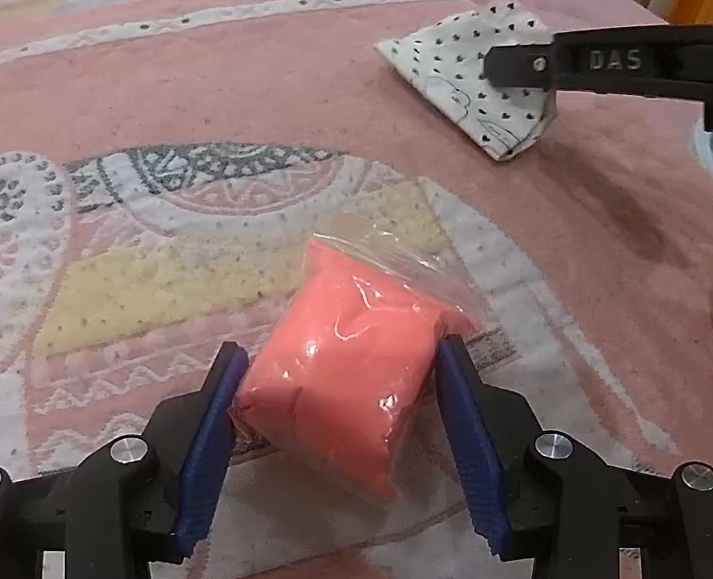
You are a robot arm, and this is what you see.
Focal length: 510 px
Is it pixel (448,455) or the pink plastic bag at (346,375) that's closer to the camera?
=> pink plastic bag at (346,375)
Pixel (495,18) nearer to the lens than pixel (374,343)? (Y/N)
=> N
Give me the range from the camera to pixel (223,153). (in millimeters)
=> 179
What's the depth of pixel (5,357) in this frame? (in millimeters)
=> 121
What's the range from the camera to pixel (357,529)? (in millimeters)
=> 116
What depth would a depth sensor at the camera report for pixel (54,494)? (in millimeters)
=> 68
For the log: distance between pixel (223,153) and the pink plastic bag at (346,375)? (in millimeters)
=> 110
